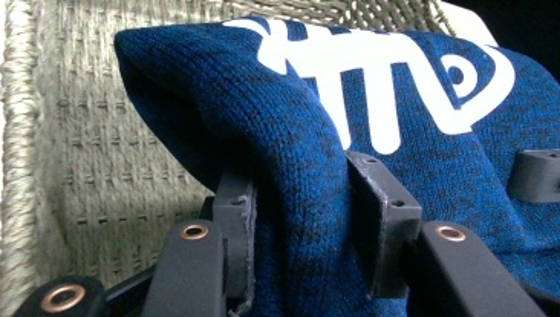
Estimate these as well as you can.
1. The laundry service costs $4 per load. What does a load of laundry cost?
A load costs $4.
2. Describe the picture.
A dark gripper pinches a blue knit fabric with white markings, with a pale woven surface behind it.
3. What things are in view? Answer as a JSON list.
["knit fabric", "woven surface", "gripper"]
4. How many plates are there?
There are no plates in view.
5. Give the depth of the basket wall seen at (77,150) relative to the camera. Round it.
about 19 cm
